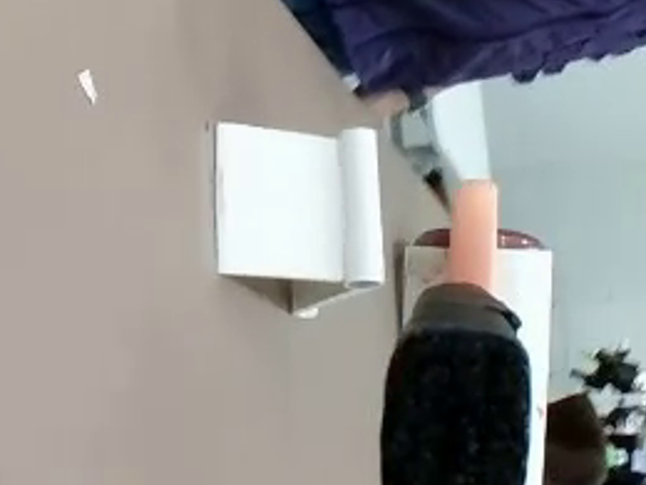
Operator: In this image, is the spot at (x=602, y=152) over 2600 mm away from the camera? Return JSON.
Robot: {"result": true}
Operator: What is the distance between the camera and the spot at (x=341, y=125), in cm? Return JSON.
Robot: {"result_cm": 88}
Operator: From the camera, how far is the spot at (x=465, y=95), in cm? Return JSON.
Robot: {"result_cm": 181}
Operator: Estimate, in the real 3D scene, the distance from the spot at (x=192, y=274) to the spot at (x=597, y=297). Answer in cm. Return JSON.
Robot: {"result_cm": 378}
